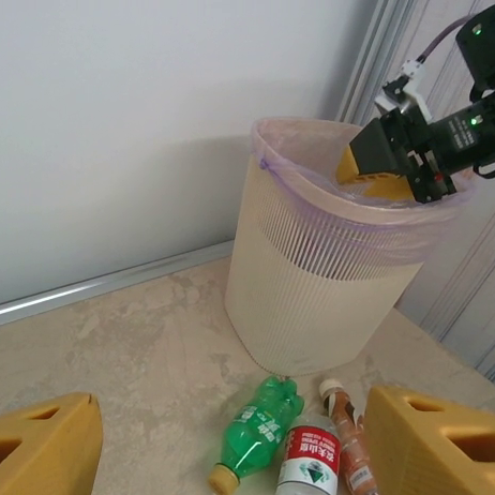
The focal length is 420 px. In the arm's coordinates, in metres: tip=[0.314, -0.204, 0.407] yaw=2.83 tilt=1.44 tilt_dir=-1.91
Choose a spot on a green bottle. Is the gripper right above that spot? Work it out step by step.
Green bottle: pixel (263, 430)
Spot straight below the gripper: below the image
Offset right in the image ≈ 0.106 m
Offset up in the image ≈ 0.218 m
Image right, in the arm's axes = (cos(yaw), sin(yaw)) = (cos(2.83), sin(2.83)) = (-0.952, 0.307)
Image up, in the arm's axes = (-sin(yaw), cos(yaw)) = (-0.307, -0.952)
Move = offset right × image right + offset up × image up = 0.106 × (-0.952, 0.307) + 0.218 × (-0.307, -0.952) = (-0.168, -0.175) m
New position = tip + move = (0.314, -0.204) + (-0.168, -0.175) = (0.146, -0.379) m
Distance to move = √((-0.168)² + (-0.175)²) = 0.243 m
Lined up (within 0.02 m)? 0.243 ≥ 0.02, so no
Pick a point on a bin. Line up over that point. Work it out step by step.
Bin: pixel (327, 269)
Spot straight below the gripper: below the image
Offset right in the image ≈ 0.150 m
Offset up in the image ≈ 0.328 m
Image right, in the arm's axes = (cos(yaw), sin(yaw)) = (cos(2.83), sin(2.83)) = (-0.952, 0.307)
Image up, in the arm's axes = (-sin(yaw), cos(yaw)) = (-0.307, -0.952)
Move = offset right × image right + offset up × image up = 0.150 × (-0.952, 0.307) + 0.328 × (-0.307, -0.952) = (-0.243, -0.266) m
New position = tip + move = (0.314, -0.204) + (-0.243, -0.266) = (0.071, -0.470) m
Distance to move = √((-0.243)² + (-0.266)²) = 0.360 m
Lined up before moving (within 0.02 m)? 0.360 ≥ 0.02, so no
